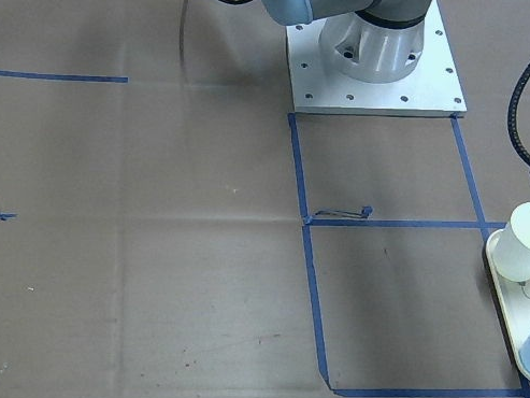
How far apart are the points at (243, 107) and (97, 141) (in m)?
0.22
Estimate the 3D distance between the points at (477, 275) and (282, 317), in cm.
26.3
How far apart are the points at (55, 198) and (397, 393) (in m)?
0.49
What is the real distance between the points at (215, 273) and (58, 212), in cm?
22.1
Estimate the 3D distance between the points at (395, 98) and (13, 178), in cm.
55.6
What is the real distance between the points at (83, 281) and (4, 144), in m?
0.24
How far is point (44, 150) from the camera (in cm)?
102.5
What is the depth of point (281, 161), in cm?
103.3
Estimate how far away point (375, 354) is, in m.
0.90
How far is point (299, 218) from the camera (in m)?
0.99
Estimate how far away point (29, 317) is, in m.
0.90
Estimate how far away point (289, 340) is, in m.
0.90
